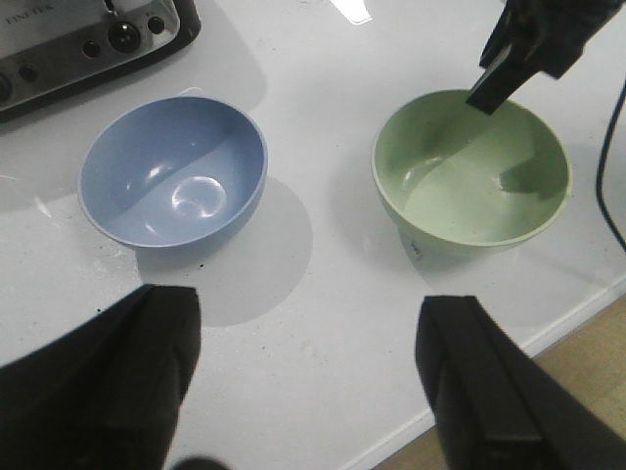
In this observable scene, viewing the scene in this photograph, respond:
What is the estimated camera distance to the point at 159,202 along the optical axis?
0.400 m

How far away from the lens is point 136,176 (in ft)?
1.282

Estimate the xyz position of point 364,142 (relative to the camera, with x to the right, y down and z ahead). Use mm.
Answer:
(45, -62, 422)

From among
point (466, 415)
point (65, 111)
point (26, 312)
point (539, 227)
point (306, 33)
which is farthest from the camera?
point (306, 33)

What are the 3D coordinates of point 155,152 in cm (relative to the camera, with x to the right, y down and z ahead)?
(-13.1, -5.0, 39.7)

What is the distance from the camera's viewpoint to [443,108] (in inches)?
14.66

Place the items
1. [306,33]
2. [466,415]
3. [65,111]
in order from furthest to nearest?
[306,33] > [65,111] > [466,415]

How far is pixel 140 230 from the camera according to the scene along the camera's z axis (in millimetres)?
385

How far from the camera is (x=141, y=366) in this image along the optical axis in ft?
0.278

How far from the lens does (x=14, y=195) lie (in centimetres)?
41.3

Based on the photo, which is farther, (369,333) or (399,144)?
(399,144)

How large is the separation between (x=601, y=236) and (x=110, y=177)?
0.375 m

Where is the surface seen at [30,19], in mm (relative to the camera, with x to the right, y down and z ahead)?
(-230, -158, 392)

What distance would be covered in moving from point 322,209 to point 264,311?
9.6cm

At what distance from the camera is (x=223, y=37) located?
50.8 centimetres

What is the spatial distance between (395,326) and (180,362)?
0.256m

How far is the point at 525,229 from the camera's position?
0.332 meters

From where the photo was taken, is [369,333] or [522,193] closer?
[369,333]

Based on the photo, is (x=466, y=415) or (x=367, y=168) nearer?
(x=466, y=415)

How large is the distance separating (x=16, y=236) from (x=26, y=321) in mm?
79

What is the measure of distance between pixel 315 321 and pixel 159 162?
0.186 m

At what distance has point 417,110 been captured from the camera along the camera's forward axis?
0.368 metres

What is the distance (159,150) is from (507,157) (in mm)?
278
